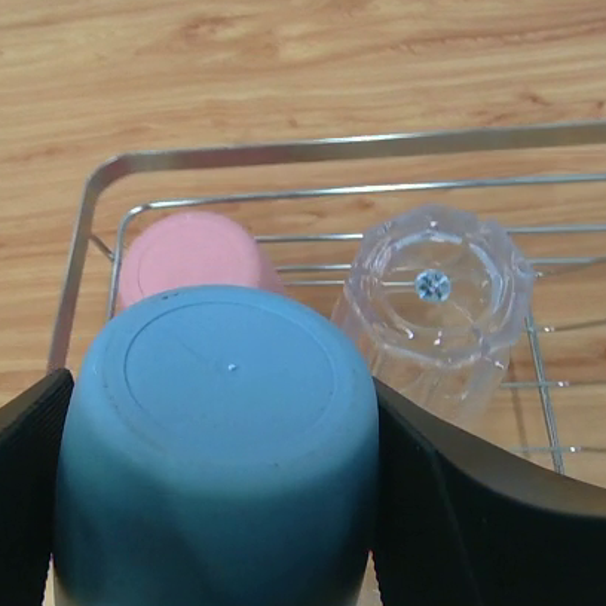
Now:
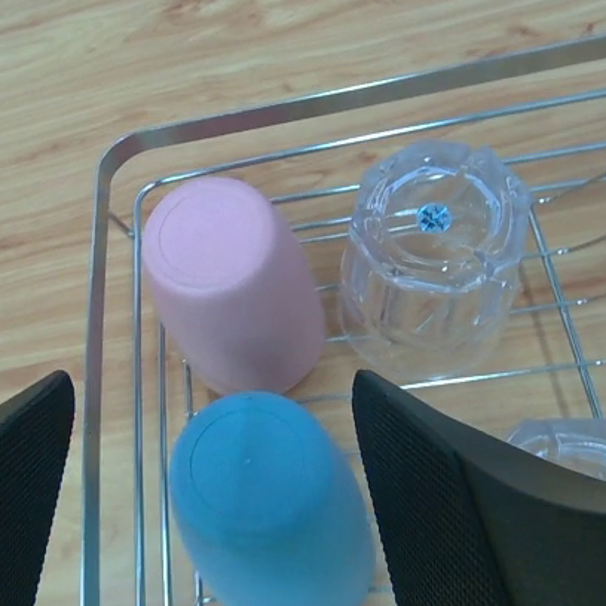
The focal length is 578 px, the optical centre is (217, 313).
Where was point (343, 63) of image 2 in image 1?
[353, 106]
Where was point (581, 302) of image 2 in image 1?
[562, 384]
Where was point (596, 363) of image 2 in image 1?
[570, 449]
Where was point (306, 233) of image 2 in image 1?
[294, 274]
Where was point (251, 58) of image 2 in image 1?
[261, 88]
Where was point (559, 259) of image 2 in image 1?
[545, 336]
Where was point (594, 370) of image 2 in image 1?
[567, 456]
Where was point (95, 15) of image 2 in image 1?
[111, 23]
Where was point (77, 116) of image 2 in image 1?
[78, 123]
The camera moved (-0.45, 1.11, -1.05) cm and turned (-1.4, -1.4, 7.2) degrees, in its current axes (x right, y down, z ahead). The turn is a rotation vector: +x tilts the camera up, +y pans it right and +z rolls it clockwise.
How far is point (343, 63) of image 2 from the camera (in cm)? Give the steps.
In image 1: (353, 106)
Lens distortion: small
Corrected for the turn = (353, 106) rotated by (1.4, 1.4, -7.2) degrees = (341, 72)
Shift in y = 72 - 63 = 9 px, too small to triangulate
Estimated depth ~ 40.3 cm
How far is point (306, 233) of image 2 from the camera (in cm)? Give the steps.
In image 1: (294, 274)
Lens distortion: small
Corrected for the turn = (294, 274) rotated by (1.4, 1.4, -7.2) degrees = (302, 249)
Shift in y = 249 - 233 = 16 px
Pixels from centre = 249 - 313 = -64 px
Depth = (focal length * move down - pixels from centre * move ahead) / shift = (578 * 1.11 - (-64) * (-1.05)) / 16 = (641.58 - 67.2) / 16 = 574.38 / 16 = 35.9 cm
